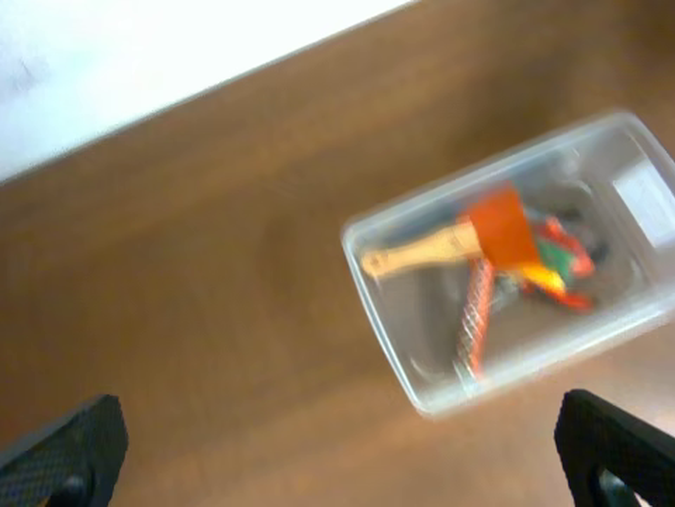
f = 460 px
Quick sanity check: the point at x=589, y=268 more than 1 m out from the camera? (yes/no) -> No.
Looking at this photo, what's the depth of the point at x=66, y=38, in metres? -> Around 0.473 m.
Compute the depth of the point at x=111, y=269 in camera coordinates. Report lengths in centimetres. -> About 55.8 cm.
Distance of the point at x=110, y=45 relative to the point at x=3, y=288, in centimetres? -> That's roughly 32.3 cm.
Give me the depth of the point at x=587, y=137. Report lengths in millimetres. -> That's 446 mm.
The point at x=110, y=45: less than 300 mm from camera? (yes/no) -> No.
